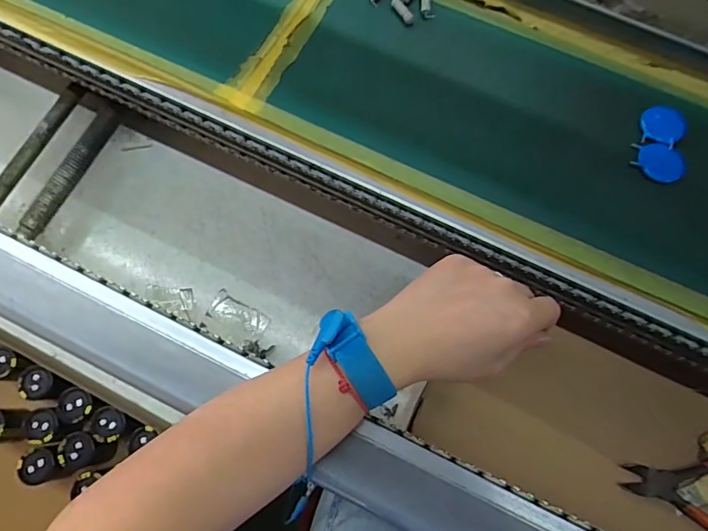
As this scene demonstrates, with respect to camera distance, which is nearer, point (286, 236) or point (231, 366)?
point (231, 366)

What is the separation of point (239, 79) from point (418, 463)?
0.993 feet

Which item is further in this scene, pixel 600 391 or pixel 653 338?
pixel 600 391

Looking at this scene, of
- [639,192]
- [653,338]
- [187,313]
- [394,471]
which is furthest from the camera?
[187,313]

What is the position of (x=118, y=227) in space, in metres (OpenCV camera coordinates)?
(-0.223, -0.036, 0.467)

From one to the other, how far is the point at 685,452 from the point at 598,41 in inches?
13.89

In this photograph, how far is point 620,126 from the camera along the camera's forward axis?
38.5 centimetres

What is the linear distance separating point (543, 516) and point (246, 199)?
13.98 inches

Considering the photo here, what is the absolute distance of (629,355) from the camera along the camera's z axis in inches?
16.28

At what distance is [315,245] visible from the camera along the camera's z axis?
460 mm

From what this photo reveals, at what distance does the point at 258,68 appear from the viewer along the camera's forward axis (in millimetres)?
382

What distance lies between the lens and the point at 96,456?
1.581 ft

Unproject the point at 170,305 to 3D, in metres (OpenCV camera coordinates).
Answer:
(-0.166, 0.036, 0.447)

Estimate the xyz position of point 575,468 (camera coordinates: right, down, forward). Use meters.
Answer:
(0.184, 0.169, 0.411)

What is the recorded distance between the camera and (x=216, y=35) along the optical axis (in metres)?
0.415

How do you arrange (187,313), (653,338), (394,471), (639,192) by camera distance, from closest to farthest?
(394,471), (653,338), (639,192), (187,313)

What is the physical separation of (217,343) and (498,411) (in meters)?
0.242

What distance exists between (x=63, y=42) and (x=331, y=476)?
38.7 centimetres

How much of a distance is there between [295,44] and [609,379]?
38.6 cm

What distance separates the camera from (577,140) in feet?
1.354

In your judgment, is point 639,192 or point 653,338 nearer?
point 653,338

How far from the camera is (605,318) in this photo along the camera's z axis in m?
0.367

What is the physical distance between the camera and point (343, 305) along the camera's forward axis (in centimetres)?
45.2
